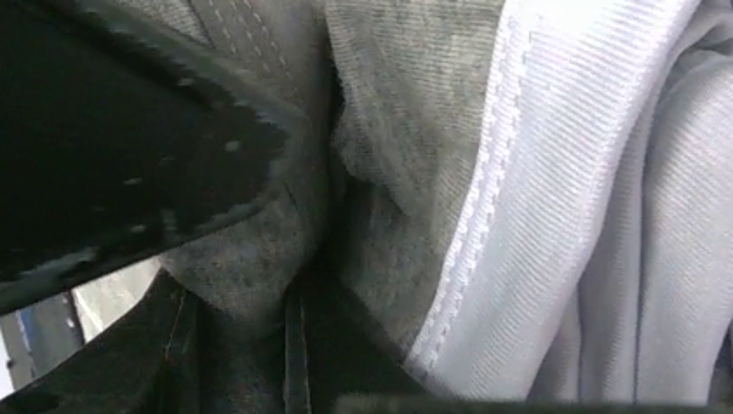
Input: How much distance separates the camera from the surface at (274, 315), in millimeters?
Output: ~117 millimeters
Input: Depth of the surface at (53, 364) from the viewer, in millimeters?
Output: ~334 millimeters
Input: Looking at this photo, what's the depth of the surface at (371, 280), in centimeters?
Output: ~12.0 centimeters
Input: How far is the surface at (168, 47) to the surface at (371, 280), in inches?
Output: ~2.4 inches
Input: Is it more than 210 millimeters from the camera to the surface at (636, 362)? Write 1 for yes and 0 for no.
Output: 0
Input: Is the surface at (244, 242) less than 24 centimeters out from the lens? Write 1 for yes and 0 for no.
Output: 1
